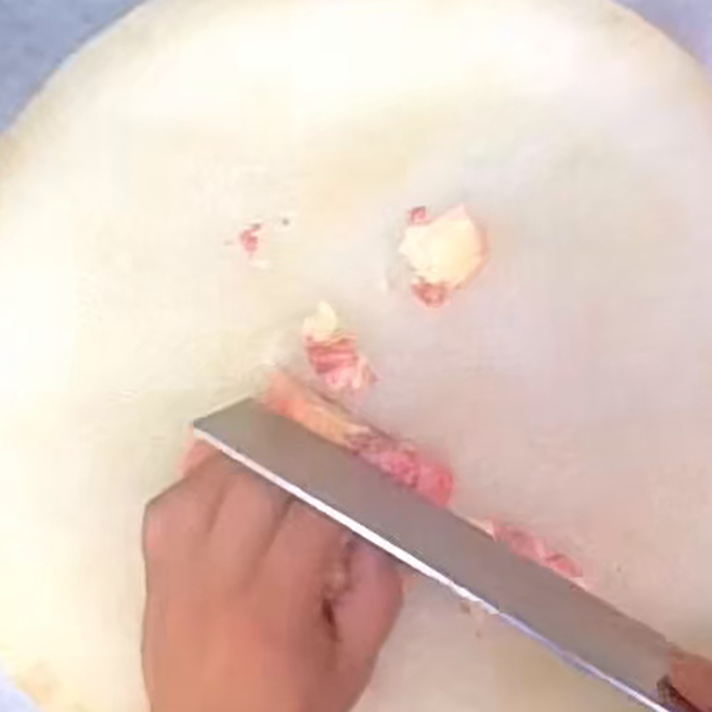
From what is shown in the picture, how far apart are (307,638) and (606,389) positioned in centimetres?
17.1

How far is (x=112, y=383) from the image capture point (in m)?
0.479

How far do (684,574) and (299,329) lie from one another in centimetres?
19.6

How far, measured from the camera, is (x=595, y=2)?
1.550 feet

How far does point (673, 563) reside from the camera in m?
0.455

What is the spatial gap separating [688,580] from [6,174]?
340 millimetres

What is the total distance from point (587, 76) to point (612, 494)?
181 millimetres

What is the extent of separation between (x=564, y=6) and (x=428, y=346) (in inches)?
6.25

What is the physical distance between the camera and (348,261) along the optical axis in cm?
47.4

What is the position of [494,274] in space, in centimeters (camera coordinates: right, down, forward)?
(6.1, -3.5, 47.2)

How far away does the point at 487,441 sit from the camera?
46.7 centimetres

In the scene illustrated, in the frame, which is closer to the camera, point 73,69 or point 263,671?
point 263,671

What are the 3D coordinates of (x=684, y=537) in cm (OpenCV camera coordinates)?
(14.0, 7.8, 45.6)

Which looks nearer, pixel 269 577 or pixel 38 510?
pixel 269 577

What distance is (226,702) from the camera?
39.1 cm

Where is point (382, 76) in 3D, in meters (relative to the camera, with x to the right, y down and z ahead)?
(0.012, -0.121, 0.474)

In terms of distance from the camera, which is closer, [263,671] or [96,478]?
[263,671]

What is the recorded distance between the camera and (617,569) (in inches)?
17.97

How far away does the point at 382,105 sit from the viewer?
0.473 meters

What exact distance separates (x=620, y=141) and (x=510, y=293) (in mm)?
81

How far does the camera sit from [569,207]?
46.9cm
